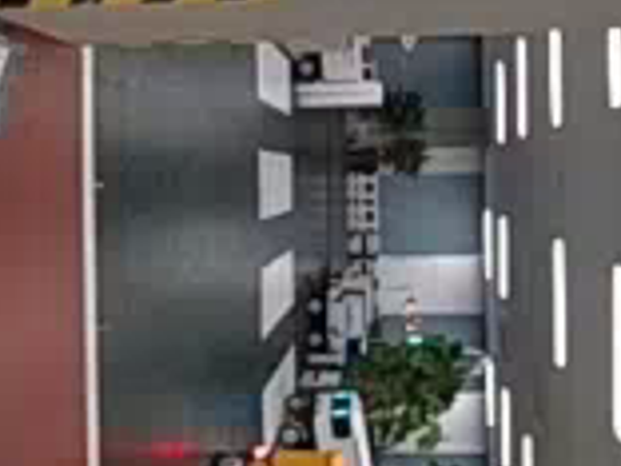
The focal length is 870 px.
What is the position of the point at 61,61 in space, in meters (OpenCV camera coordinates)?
(-0.810, -0.561, 2.791)

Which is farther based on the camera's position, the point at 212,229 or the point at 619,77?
the point at 619,77

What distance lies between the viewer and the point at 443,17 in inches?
95.50

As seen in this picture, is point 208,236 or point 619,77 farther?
point 619,77

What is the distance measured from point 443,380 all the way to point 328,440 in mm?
2190

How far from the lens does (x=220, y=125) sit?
539.5 cm

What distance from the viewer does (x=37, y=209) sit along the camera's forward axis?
2.615 metres

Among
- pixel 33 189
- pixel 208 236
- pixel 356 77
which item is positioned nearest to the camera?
pixel 33 189

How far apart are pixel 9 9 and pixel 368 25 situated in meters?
1.015

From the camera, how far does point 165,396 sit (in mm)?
4063

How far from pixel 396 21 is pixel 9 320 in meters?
1.393

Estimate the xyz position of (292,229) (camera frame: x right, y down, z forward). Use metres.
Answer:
(-0.176, -0.053, 8.677)

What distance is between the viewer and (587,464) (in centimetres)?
738.3

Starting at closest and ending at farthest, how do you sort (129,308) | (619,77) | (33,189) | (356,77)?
(33,189) < (129,308) < (619,77) < (356,77)

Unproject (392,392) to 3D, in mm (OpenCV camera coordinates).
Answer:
(854, 1645, 9130)

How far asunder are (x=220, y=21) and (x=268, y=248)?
4781 mm

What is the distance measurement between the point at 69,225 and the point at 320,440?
16.385 feet

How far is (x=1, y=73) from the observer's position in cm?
204.4

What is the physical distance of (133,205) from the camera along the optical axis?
3591 millimetres

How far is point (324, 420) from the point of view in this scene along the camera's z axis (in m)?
7.518

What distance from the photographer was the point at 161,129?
400.8cm

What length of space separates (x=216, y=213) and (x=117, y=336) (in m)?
1.922

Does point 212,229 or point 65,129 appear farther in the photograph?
point 212,229
